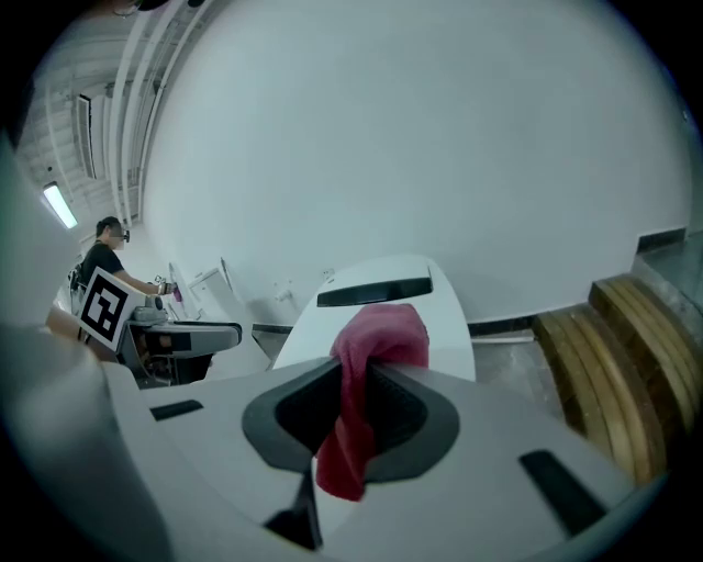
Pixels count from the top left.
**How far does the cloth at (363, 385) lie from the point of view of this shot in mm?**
94 millimeters

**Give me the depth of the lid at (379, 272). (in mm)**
445 millimeters

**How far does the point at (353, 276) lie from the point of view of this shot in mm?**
483 millimeters

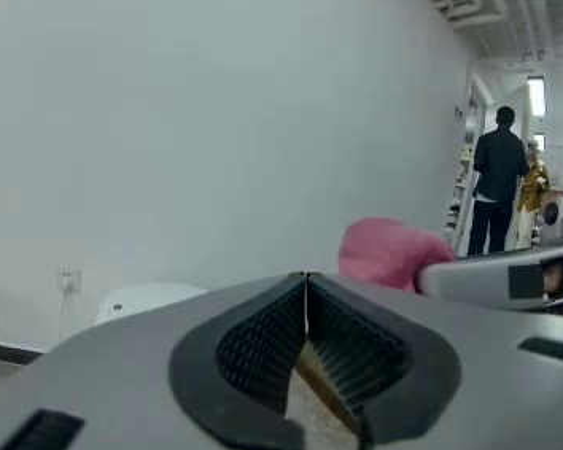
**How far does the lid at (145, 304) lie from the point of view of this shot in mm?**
627 millimeters

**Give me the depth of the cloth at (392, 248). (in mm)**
166 millimeters

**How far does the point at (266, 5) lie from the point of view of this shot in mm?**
673 millimeters

